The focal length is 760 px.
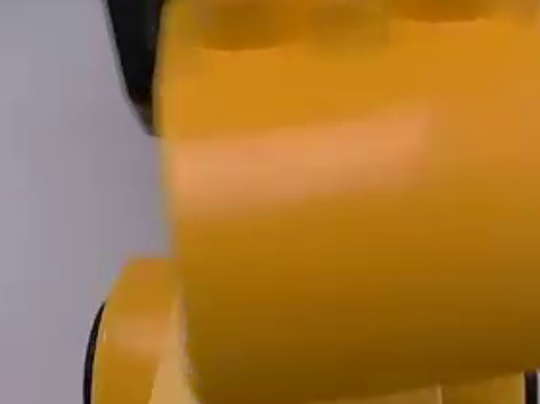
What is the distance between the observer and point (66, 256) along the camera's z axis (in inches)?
6.20

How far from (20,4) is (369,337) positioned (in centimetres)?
22.6

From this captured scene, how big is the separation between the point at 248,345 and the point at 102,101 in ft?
0.528

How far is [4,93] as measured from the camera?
207 mm

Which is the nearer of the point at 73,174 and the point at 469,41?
the point at 469,41

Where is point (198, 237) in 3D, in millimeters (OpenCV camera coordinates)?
(-5, 2, 49)

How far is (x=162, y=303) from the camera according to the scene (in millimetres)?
95

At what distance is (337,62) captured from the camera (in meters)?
0.057

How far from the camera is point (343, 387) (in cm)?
5.1

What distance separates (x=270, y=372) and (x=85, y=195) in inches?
5.10

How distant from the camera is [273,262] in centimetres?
4.8

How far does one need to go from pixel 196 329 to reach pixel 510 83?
0.088 ft

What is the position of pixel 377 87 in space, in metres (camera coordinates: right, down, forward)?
(0.008, -0.008, 0.053)

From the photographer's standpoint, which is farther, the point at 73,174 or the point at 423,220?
the point at 73,174

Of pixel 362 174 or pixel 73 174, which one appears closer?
pixel 362 174

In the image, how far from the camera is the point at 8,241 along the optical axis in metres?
0.162

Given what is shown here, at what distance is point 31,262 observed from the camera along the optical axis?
0.157 metres

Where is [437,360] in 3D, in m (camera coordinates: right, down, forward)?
(0.011, 0.011, 0.050)

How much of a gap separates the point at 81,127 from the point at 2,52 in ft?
0.165

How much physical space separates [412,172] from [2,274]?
0.410ft

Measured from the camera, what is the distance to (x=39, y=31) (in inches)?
9.13
